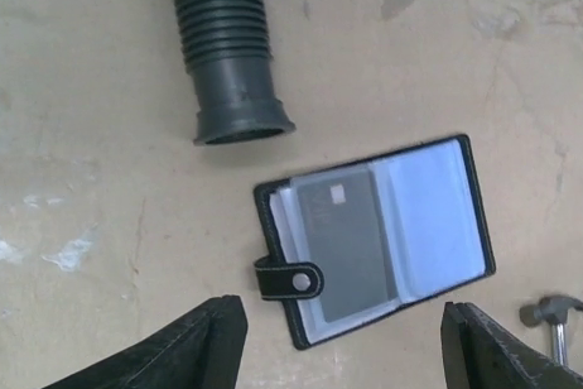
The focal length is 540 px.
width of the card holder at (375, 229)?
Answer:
10.1 cm
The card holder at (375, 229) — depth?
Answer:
34.7 cm
